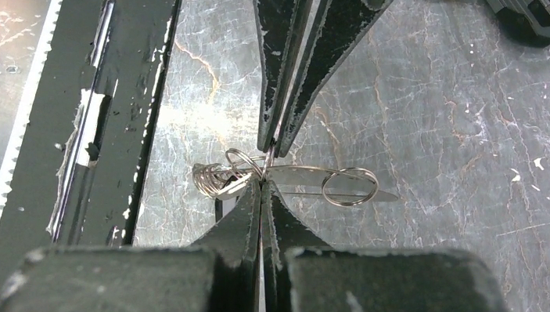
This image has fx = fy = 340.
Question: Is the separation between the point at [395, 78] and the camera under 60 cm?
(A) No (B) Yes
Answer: B

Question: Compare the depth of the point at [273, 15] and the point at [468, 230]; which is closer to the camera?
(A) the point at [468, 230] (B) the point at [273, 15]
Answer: B

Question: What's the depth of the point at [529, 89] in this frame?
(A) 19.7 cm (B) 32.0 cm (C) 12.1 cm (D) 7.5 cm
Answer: B

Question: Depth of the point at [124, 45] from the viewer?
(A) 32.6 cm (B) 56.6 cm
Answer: A

